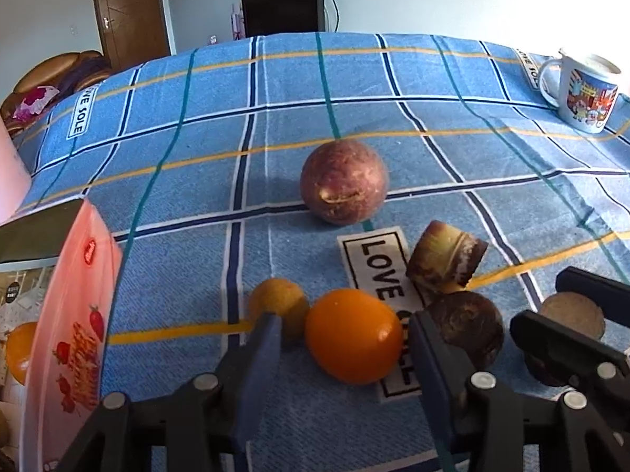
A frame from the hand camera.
The small yellow fruit at <280, 304>, when compared with the dark round fruit at <468, 325> in the photo, sits on the left.
the location of the small yellow fruit at <280, 304> relative to the orange at <354, 335>, in camera left/right, up/down, forward/back: 3.0 centimeters left, 0.8 centimeters up and 1.6 centimeters forward
Carrying the large purple round fruit at <344, 182> to the dark round fruit at <468, 325> means a horizontal move to the right in the frame.
Sliding the small yellow fruit at <280, 304> over to the large purple round fruit at <344, 182> would move it in the image in this vertical direction: up.
In this shot, the vertical image direction of the large purple round fruit at <344, 182> with respect to the dark round fruit at <468, 325> is up.
